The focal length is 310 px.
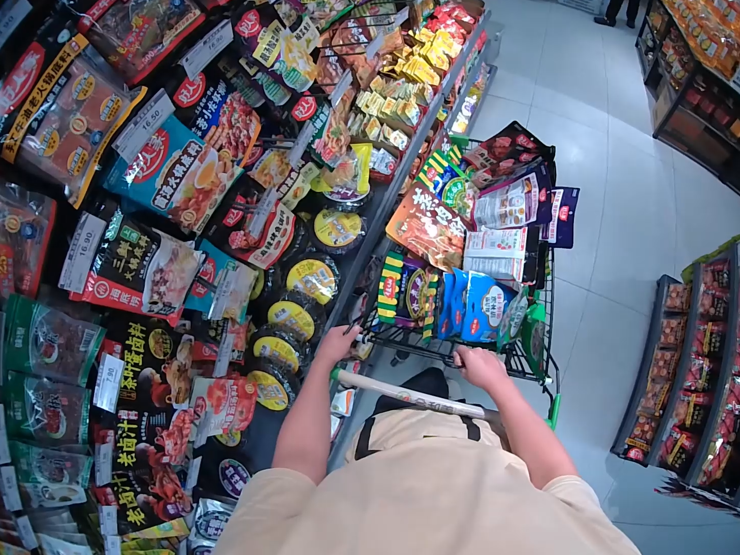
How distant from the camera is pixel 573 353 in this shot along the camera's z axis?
4.388 ft

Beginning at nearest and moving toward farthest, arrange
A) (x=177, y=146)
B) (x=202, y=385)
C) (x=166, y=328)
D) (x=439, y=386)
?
(x=177, y=146)
(x=166, y=328)
(x=202, y=385)
(x=439, y=386)

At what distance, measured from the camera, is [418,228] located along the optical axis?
34.55 inches

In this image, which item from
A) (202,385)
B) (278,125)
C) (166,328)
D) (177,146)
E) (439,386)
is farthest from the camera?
(439,386)

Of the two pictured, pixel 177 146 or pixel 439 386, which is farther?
pixel 439 386

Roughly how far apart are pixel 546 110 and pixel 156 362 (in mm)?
2608

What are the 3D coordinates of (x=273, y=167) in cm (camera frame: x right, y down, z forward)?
(-27.6, -30.9, 81.6)

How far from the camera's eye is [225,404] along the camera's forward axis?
2.435ft

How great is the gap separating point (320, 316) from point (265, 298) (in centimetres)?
19.9

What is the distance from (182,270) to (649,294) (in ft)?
7.366

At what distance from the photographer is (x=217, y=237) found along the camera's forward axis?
687 mm

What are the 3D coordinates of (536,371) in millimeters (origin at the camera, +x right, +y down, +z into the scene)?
(388, 219, 631)

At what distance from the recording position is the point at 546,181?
0.747 m

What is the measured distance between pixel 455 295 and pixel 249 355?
2.234 ft

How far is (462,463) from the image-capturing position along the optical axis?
35.6cm

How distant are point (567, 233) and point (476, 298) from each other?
0.982ft

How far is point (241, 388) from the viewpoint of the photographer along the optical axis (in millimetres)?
803

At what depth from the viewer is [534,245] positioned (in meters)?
0.728

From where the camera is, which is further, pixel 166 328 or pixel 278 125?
pixel 278 125

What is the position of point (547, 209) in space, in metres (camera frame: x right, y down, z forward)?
(0.475, -0.189, 0.732)

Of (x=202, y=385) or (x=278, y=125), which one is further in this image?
(x=278, y=125)

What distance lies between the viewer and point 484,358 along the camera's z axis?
1.994 feet

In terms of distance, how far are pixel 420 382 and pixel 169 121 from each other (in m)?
0.874
